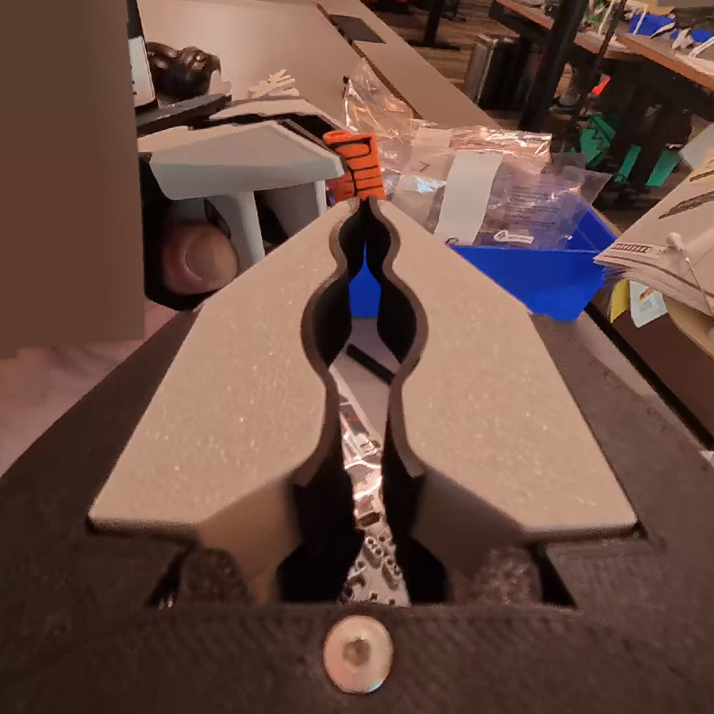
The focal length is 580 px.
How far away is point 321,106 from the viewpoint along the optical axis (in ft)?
3.173

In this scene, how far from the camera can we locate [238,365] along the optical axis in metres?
0.086

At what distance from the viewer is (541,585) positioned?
0.064m

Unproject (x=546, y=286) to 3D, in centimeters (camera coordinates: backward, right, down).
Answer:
(-58.3, 19.5, -8.1)

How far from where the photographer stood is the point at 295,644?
0.055 metres

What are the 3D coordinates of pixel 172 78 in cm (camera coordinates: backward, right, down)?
(-83.6, -28.9, -44.4)

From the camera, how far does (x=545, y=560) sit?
2.57 inches

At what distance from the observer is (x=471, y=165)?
46.5 centimetres

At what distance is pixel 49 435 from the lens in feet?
0.249

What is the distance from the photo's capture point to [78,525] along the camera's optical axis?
6.8 cm

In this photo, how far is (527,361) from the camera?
0.087 m

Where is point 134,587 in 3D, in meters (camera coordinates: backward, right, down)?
(-0.063, -0.022, 0.022)

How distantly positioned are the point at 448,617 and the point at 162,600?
0.029 metres
